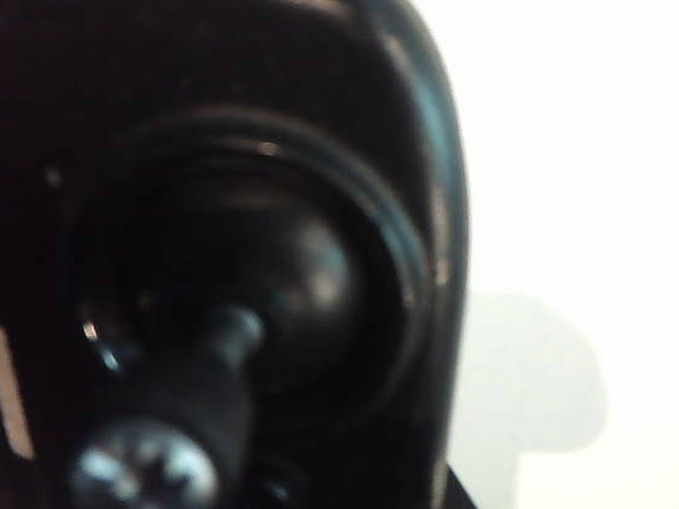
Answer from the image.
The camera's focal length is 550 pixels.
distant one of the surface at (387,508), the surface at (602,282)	surface at (602,282)
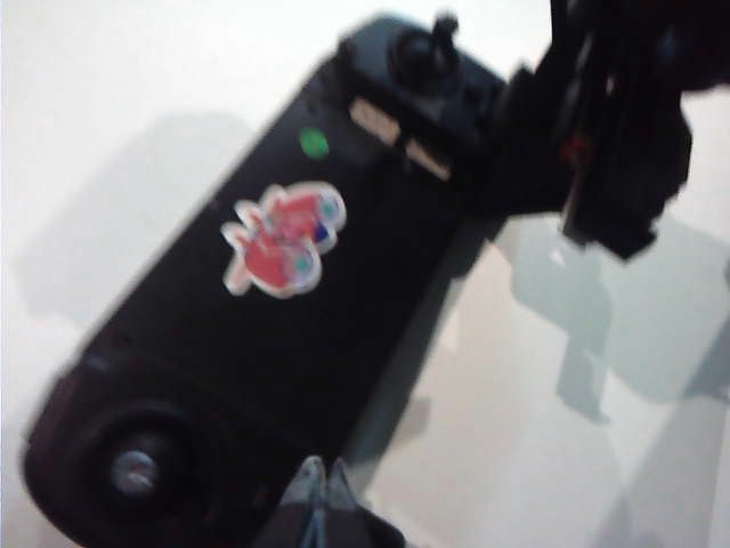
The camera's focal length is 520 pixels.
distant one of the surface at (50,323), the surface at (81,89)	surface at (81,89)
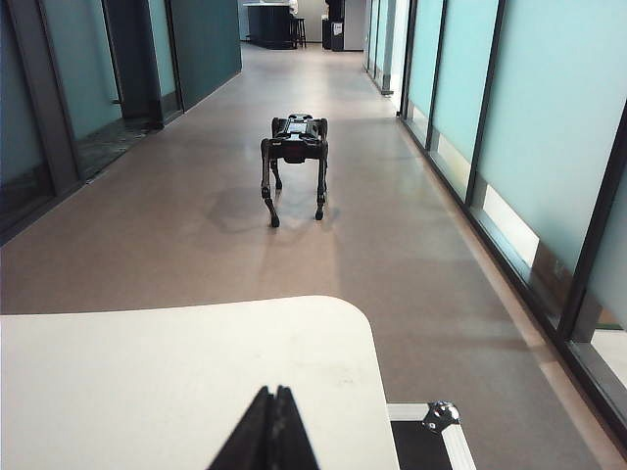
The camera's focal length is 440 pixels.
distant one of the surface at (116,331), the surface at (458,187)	surface at (458,187)
